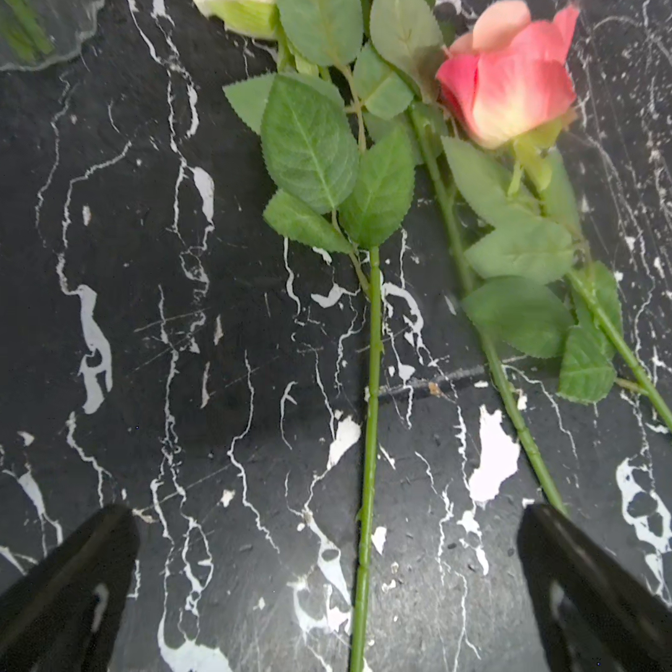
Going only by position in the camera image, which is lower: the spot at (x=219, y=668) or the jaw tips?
The spot at (x=219, y=668) is lower in the camera image.

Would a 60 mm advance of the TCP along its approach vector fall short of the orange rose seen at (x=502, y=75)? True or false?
True

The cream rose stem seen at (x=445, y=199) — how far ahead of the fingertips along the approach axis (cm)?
15.1 cm.

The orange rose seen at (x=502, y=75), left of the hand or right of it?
Right, no doubt.

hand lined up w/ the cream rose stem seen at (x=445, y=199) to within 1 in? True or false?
False

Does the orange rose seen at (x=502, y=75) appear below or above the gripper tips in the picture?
The orange rose seen at (x=502, y=75) appears above the gripper tips in the picture.

